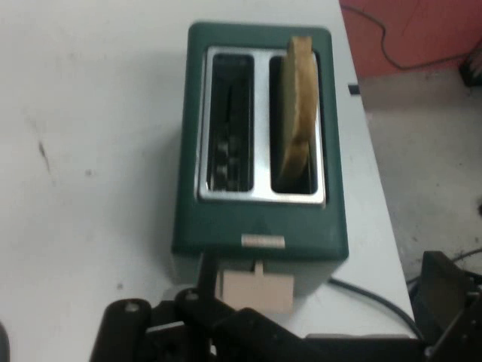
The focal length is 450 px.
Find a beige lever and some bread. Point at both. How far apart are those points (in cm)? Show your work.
Beige lever: pixel (257, 290), depth ≈ 32.1 cm
Bread: pixel (300, 105), depth ≈ 31.1 cm
Gap in the image plane ≈ 13.2 cm
Depth gap = 32.1 - 31.1 = 1.0 cm
Total distance = √(gap in the image plane² + depth gap²) = √(13.2² + 1.0²) = 13.2 cm
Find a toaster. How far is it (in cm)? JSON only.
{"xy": [260, 219], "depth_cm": 32.4}
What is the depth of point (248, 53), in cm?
38.9
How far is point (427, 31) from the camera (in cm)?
126.3
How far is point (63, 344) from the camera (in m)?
0.431
